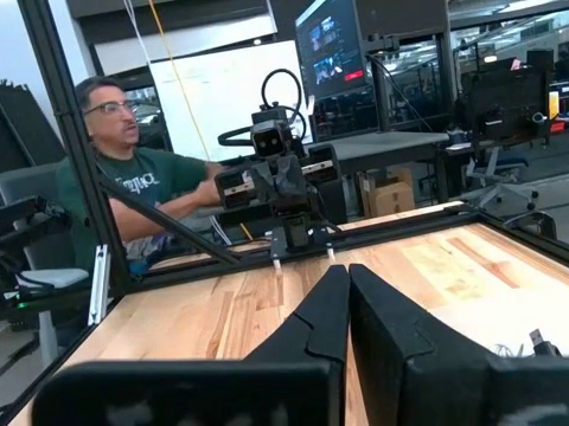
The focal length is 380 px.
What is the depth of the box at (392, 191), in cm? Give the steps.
Physical span ≈ 45.8 cm
Opposite edges: (361, 195), (412, 189)
Apparent span = √((412 − 361)² + (195 − 189)²) = 51 px
Distance from the camera = focal length × physical span / apparent span = 380 × 45.8 / 51 = 341.3 cm
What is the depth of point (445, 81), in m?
3.488
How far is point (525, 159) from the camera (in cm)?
340.2
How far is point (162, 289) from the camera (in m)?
0.732
